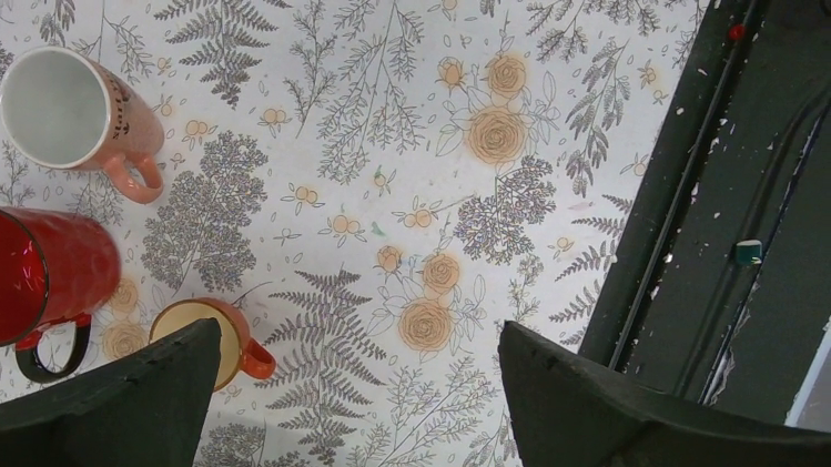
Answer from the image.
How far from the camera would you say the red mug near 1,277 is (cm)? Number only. 34.1
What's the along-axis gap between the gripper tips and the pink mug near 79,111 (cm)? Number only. 19.7
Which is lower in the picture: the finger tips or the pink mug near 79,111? the finger tips
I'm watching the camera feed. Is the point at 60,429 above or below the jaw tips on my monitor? below
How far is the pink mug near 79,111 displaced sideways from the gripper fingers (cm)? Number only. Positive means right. -18.4
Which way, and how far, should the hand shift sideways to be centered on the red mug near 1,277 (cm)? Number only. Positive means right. -25.9
